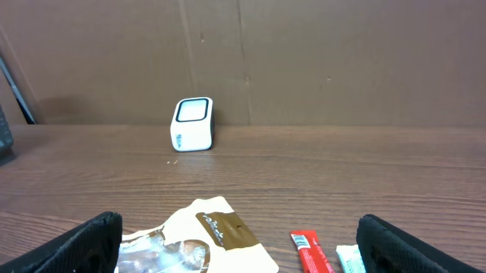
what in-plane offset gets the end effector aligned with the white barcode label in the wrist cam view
Right by 73 mm, down by 171 mm
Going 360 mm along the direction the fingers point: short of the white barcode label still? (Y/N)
N
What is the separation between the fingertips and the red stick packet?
About 223 mm
